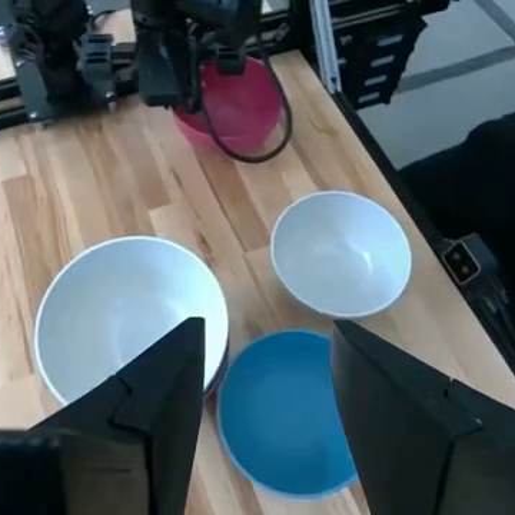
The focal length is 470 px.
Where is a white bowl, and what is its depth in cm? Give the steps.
Location: (339, 242)
Edges: (272, 255), (409, 255)
Span in pixels = 409 - 272 = 137 px
Physical span ≈ 14.9 cm
Distance = focal length · physical span / span in pixels = 470 · 14.9 / 137 = 51.1 cm
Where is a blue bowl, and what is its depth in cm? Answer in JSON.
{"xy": [279, 424], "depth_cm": 47.5}
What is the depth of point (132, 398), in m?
0.068
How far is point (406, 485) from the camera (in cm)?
6.9
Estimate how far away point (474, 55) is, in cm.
208.8
